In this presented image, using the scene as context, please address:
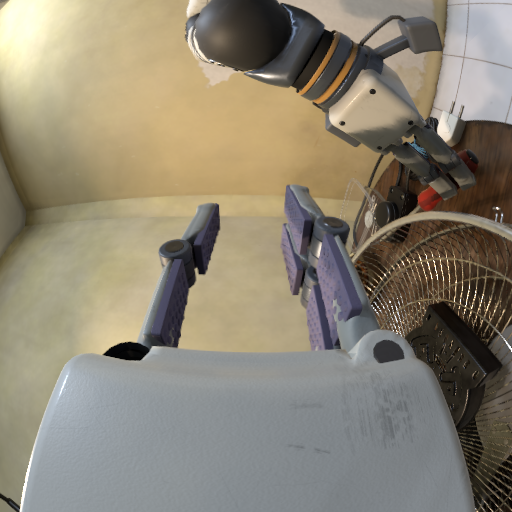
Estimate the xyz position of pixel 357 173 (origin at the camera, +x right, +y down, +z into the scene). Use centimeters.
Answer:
(51.5, -41.8, 104.3)

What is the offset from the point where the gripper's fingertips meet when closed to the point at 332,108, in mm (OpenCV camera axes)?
(57, -91, 5)

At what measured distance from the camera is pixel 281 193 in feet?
3.75

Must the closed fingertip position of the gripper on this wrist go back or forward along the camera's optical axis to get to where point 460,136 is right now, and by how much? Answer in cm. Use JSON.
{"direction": "forward", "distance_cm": 5.7}

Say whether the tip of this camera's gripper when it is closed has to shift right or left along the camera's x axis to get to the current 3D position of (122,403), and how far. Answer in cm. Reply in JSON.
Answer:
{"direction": "left", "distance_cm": 2.0}

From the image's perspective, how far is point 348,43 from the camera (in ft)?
0.32

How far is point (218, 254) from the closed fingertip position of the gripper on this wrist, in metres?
0.84

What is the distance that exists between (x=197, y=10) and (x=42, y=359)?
3.599ft

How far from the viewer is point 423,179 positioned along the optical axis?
0.17 metres

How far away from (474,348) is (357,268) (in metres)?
0.37

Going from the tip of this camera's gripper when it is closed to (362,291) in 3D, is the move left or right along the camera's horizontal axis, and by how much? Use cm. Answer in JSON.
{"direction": "right", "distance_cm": 3.2}

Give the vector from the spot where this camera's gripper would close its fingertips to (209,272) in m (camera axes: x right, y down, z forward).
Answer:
(-0.178, 0.079, 0.754)

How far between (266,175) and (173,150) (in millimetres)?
464

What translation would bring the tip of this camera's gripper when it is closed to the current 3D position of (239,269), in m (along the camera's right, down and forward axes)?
(-0.062, 0.067, 0.770)

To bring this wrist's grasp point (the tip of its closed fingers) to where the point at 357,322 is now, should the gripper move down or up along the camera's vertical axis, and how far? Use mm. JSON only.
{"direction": "down", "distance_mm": 32}

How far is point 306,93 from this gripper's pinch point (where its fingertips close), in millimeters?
108

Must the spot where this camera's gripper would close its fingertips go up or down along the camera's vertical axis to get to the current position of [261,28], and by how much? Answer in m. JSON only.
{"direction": "up", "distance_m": 0.124}

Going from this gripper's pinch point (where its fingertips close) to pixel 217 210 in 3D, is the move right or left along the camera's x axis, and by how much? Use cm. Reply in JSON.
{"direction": "left", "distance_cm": 2.1}

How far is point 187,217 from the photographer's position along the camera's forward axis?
1137mm

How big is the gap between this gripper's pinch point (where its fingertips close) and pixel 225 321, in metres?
0.66
